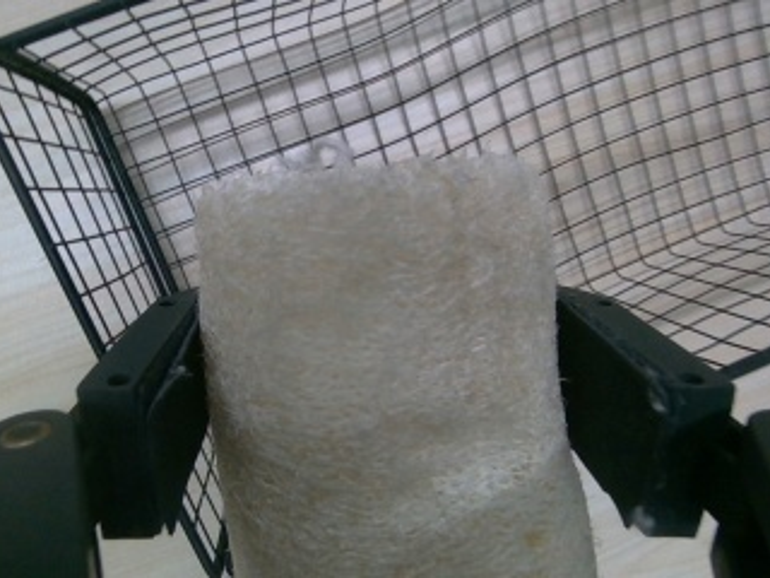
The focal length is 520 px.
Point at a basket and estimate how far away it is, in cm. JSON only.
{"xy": [665, 102], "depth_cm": 21.6}
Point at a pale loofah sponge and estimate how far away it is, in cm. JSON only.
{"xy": [398, 475], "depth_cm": 7.2}
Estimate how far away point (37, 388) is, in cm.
20.2
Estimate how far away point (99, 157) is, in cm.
19.1
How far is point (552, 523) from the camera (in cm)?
7.5
